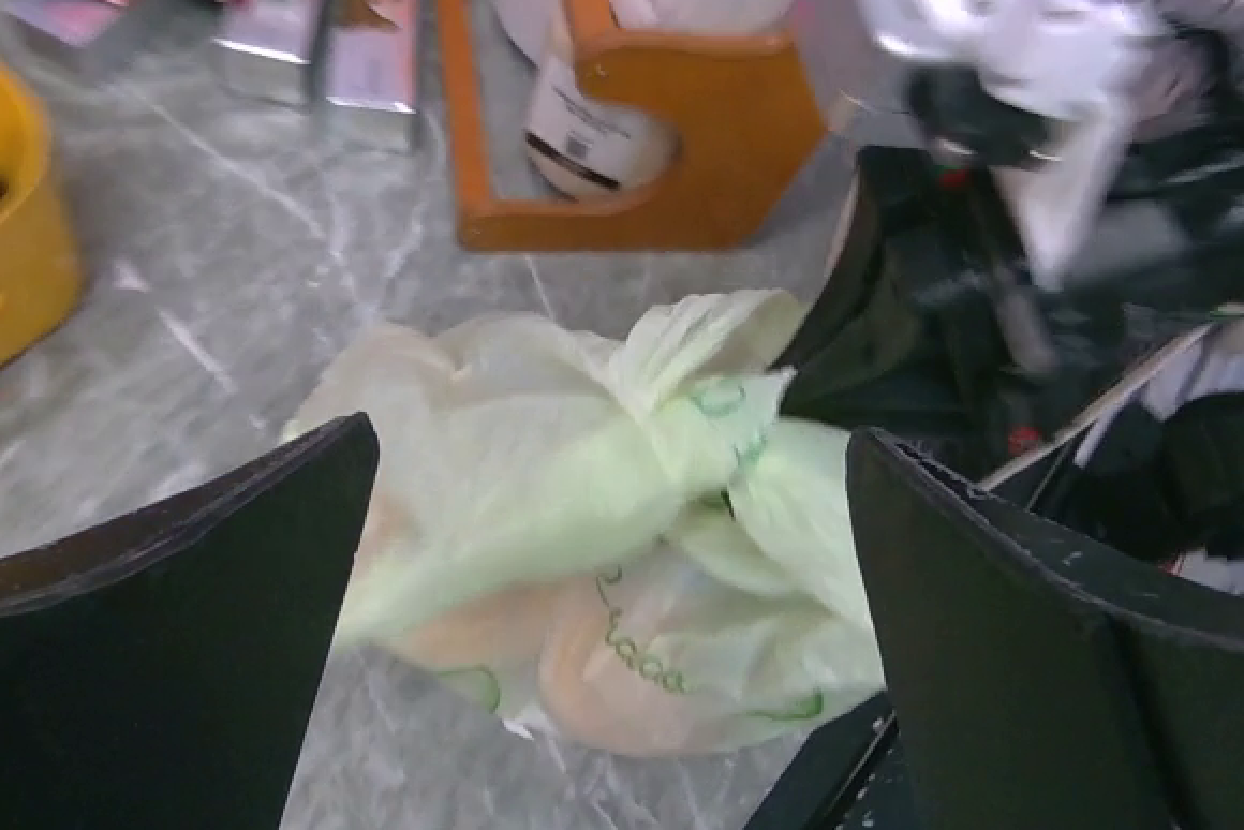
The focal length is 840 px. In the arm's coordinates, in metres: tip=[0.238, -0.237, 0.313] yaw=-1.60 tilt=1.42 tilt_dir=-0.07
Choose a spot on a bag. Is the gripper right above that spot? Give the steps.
Bag: at (580, 487)
Where the gripper would land: (441, 685)
Error right in the picture ≈ 0.017 m
Error up in the picture ≈ 0.031 m
Picture right, in the arm's axes = (cos(yaw), sin(yaw)) = (cos(-1.60), sin(-1.60)) = (-0.029, -1.000)
Picture up, in the arm's axes = (-sin(yaw), cos(yaw)) = (1.000, -0.029)
Move = error right × picture right + error up × picture up = 0.017 × (-0.029, -1.000) + 0.031 × (1.000, -0.029) = (0.031, -0.018) m
Goal = tip + move = (0.238, -0.237) + (0.031, -0.018) = (0.269, -0.255) m
Length of the move = √(0.031² + (-0.018)²) = 0.036 m
Lined up (within 0.02 m)? 0.036 ≥ 0.02, so no
